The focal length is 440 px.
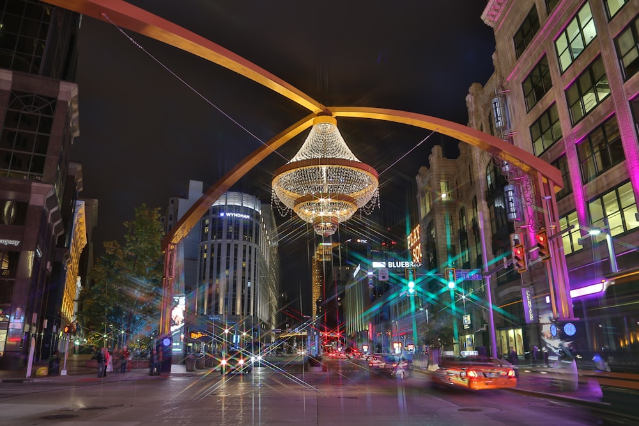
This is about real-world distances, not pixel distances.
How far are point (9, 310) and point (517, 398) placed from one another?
129 ft

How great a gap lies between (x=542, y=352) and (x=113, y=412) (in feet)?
102

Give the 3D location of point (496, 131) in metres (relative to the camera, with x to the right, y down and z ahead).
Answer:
(15.66, -7.17, 38.44)

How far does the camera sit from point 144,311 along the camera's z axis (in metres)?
39.9

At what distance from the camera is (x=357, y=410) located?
12828 mm

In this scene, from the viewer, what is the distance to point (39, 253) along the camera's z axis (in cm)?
4266

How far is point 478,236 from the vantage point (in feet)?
157

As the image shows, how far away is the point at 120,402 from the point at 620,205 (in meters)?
25.5

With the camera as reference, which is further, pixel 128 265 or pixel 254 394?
pixel 128 265

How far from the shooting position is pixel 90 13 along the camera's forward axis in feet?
38.7

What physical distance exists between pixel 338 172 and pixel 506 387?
11.1m

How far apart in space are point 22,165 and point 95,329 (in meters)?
17.4

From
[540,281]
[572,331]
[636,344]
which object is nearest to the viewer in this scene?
[572,331]

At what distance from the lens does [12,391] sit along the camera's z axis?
64.2 ft

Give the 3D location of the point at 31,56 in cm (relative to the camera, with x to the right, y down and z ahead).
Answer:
(-2838, -1543, 4291)

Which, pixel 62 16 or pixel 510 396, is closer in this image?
pixel 510 396

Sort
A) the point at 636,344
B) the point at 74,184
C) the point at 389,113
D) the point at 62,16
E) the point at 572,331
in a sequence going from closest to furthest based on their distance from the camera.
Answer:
the point at 572,331
the point at 389,113
the point at 636,344
the point at 62,16
the point at 74,184

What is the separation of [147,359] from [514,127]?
133ft

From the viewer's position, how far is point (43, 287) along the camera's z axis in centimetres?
4834

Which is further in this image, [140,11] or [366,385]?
[366,385]

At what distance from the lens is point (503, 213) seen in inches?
1596

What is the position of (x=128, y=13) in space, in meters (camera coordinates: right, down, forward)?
(-5.25, -5.50, 11.97)

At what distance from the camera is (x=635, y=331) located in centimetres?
2372
